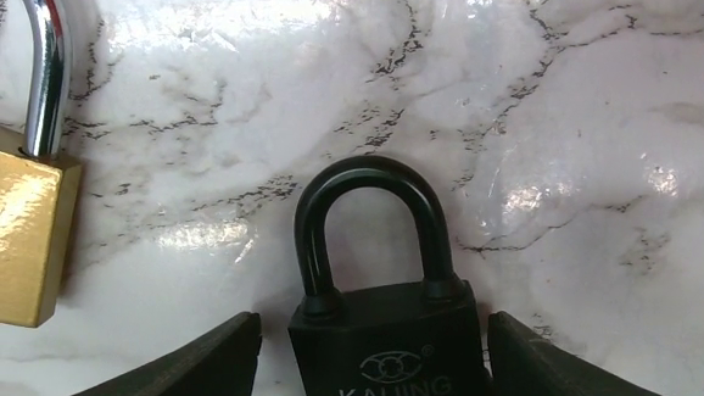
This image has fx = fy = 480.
> For a person standing opposite the camera and facing it, which side of the brass padlock seen at (39,178) is the black padlock seen at (398,385) on from their point of view, right or left?
Left.
> If someone blew on the brass padlock seen at (39,178) from the side facing the middle of the photo, which way would it drift in the image, right or left?
Left.
